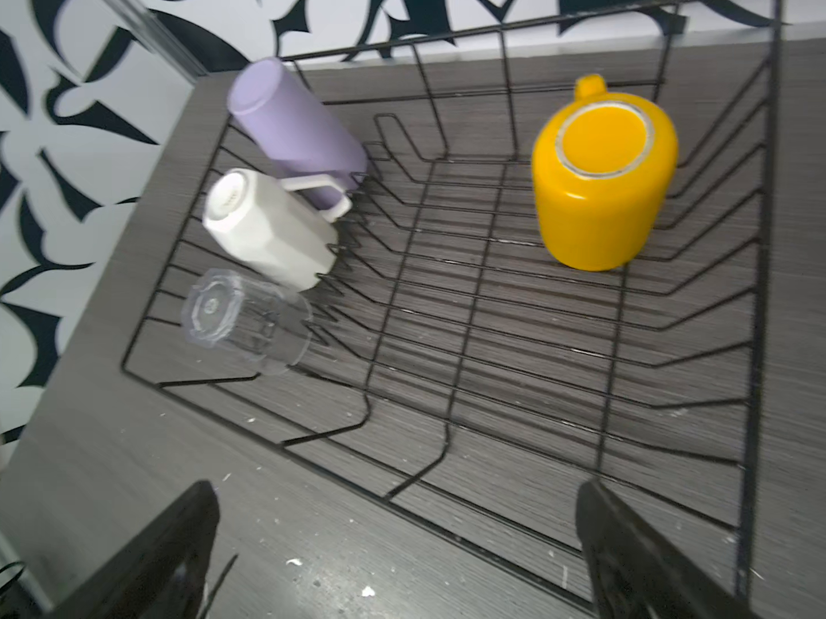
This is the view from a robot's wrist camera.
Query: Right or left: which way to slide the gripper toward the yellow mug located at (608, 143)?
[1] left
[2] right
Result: 2
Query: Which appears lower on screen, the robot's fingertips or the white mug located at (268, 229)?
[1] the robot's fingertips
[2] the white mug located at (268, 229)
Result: 1
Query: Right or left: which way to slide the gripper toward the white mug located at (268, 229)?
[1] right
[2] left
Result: 2
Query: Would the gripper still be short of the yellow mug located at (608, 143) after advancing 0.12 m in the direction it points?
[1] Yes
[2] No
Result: 1
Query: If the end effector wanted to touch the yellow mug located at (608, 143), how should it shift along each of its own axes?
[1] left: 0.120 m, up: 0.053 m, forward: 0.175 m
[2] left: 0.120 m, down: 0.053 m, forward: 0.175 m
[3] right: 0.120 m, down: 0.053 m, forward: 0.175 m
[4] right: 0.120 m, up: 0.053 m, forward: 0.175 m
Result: 4
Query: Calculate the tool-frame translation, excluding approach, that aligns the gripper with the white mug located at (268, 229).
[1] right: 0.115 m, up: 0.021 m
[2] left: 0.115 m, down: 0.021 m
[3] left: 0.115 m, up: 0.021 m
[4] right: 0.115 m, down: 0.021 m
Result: 2
